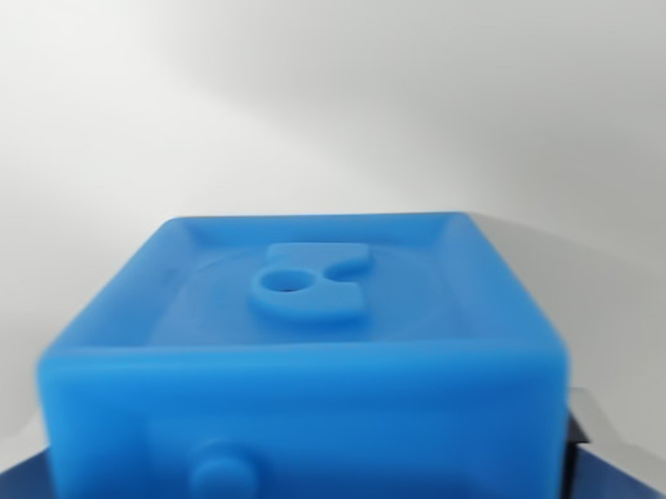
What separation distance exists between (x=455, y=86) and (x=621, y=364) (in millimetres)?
61

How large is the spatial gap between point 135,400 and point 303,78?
5.9 centimetres

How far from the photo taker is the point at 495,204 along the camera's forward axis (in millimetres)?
111

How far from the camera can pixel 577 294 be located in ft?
0.379

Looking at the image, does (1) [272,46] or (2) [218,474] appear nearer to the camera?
(2) [218,474]

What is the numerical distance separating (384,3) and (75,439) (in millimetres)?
77

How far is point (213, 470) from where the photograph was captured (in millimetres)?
69

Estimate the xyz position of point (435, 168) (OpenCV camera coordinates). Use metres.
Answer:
(0.018, -0.014, 0.109)

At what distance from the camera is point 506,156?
0.108 m

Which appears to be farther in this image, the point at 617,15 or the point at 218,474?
the point at 617,15

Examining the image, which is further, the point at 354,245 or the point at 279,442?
the point at 354,245

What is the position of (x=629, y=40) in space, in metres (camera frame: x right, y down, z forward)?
(0.048, -0.034, 0.102)

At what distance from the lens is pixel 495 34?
0.335 feet

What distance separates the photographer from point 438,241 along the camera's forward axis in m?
0.108

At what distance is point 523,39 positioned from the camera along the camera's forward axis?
10.2cm

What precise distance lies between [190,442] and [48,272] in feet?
0.194

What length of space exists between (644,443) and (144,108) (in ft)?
0.368

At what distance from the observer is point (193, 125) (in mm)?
107

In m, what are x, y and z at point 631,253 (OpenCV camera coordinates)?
(0.053, 0.001, 0.113)

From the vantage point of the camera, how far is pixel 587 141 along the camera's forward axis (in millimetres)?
107

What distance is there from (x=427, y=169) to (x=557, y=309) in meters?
0.036
